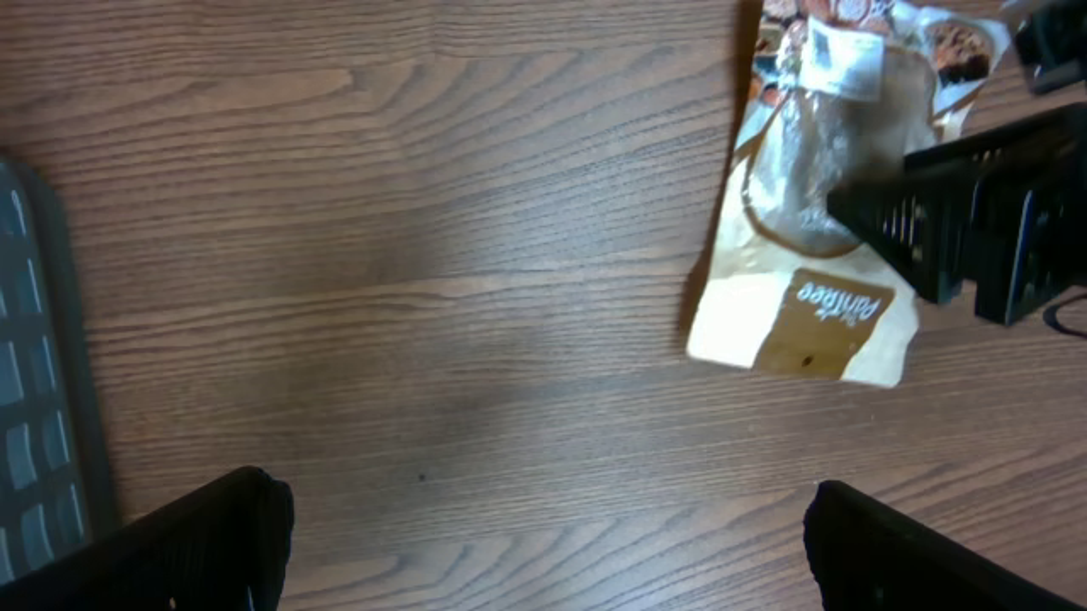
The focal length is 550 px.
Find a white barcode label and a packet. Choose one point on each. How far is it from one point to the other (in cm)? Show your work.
White barcode label: pixel (843, 53), depth ≈ 32.9 cm
Packet: pixel (873, 67), depth ≈ 33.1 cm
Difference in the image plane ≈ 2.1 cm
Depth difference = 33.1 - 32.9 = 0.2 cm
Straight-line distance = √(difference in the image plane² + depth difference²) = √(2.1² + 0.2²) = 2.1 cm
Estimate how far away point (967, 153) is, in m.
0.28
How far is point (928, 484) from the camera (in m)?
0.37
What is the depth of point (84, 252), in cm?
30.0
